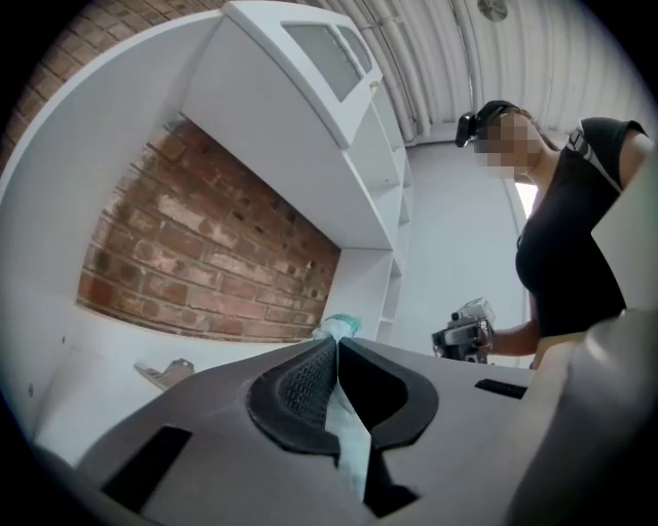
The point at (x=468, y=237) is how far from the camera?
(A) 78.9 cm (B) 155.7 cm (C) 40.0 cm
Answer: (A) 78.9 cm
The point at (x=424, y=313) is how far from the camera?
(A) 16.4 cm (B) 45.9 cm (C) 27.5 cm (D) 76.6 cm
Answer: (D) 76.6 cm
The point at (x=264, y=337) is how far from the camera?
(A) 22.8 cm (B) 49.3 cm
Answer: (B) 49.3 cm
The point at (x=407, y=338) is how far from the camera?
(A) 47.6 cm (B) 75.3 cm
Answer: (B) 75.3 cm
